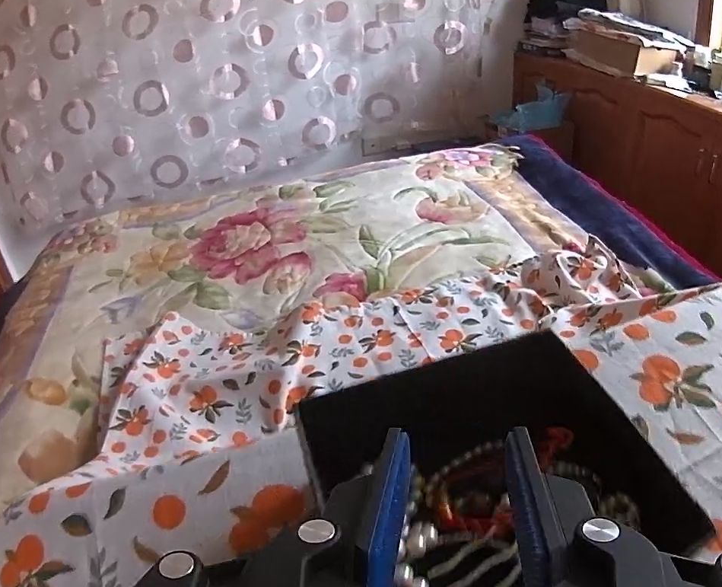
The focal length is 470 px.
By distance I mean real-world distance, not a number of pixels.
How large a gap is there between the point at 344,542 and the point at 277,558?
1.3 centimetres

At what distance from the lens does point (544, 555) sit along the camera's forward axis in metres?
0.07

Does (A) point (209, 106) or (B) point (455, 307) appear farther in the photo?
(A) point (209, 106)

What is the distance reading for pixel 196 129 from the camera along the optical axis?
5.792 ft

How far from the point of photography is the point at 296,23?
1645 millimetres

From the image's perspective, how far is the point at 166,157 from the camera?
1.78m

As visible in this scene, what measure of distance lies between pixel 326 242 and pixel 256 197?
1.107 feet

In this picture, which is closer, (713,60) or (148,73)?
(713,60)

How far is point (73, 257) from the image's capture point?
101.3 centimetres

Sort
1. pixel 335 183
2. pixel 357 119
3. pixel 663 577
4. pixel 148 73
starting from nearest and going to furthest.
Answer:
pixel 663 577 → pixel 335 183 → pixel 148 73 → pixel 357 119

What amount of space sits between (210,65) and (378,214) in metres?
1.15

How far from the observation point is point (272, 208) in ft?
3.70

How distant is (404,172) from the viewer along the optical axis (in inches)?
48.03

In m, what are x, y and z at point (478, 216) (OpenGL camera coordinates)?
(0.253, 0.171, -0.998)

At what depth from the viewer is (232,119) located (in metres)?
1.79

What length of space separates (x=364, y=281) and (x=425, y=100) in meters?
1.40

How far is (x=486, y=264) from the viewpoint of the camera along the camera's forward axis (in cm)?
84.2

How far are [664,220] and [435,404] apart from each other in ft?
5.10

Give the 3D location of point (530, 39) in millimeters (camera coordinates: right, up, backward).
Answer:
(728, 1212, -1860)

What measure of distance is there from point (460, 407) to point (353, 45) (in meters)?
1.89

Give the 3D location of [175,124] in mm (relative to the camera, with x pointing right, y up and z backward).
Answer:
(-782, 682, -1724)

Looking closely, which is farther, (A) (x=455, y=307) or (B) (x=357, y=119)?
(B) (x=357, y=119)

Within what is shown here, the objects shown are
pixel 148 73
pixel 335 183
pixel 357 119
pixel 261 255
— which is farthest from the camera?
pixel 357 119
